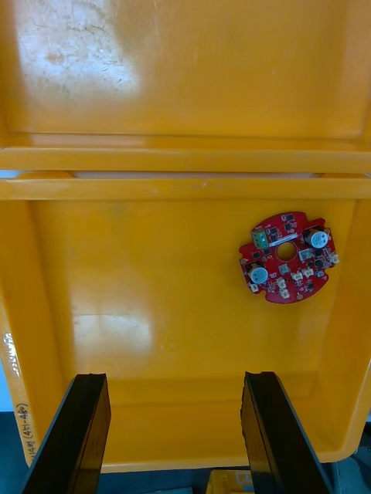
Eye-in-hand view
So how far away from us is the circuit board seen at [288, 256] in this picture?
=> Its depth is about 299 mm.
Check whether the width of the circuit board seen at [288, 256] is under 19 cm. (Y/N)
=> Y
